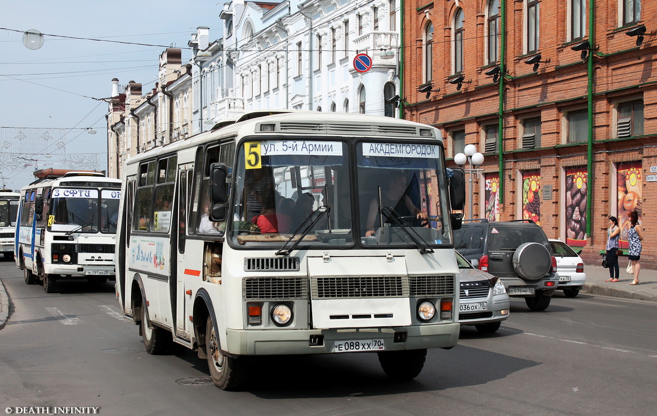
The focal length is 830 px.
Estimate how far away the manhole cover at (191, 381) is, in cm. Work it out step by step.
Edges: (175, 383), (211, 380)
Real size ~ 38.8 cm
Size in pixels = sqrt((211 - 175)**2 + (383 - 380)**2) = 36 px
Distance = focal length * real size / size in pixels = 830 * 38.8 / 36 = 894.6 cm
